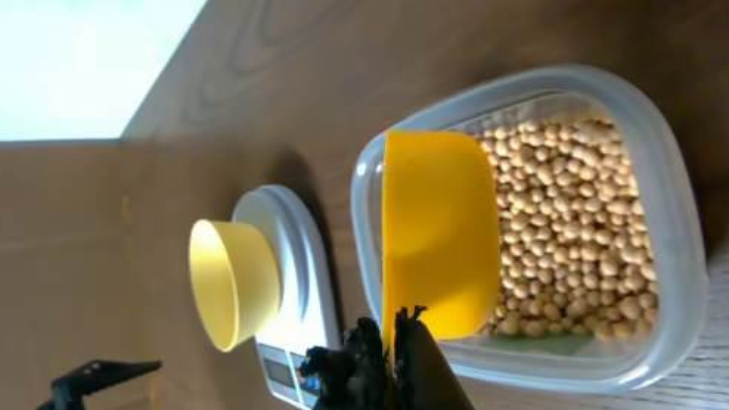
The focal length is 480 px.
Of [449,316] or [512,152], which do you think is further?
[512,152]

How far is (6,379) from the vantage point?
3.157 feet

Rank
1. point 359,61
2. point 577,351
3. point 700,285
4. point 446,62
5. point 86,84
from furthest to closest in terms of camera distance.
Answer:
point 86,84 > point 359,61 > point 446,62 > point 577,351 > point 700,285

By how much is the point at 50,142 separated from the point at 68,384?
31.57 inches

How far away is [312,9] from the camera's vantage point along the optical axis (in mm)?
408

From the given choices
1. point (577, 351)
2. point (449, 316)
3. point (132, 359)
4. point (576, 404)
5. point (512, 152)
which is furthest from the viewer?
point (132, 359)

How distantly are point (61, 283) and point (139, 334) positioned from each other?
0.196m

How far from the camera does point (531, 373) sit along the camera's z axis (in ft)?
0.594

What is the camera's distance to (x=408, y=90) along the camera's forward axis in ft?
1.063

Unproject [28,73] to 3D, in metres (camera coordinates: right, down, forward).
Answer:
(-0.500, -0.197, 0.714)

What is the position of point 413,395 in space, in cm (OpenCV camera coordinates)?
(0.7, 2.6, 6.6)

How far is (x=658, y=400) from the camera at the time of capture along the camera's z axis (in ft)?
0.709

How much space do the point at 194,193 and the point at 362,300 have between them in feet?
1.395

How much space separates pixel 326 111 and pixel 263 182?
5.87 inches

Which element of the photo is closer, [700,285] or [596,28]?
[700,285]

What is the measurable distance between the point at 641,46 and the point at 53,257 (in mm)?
1153

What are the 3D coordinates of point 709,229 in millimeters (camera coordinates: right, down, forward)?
(141, 10, 191)

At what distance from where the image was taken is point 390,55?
1.097 ft

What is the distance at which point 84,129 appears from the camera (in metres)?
1.027

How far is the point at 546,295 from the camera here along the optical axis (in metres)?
0.204

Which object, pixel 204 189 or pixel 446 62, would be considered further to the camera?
pixel 204 189

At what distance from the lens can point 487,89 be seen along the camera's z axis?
191mm

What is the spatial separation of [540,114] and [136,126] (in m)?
0.968
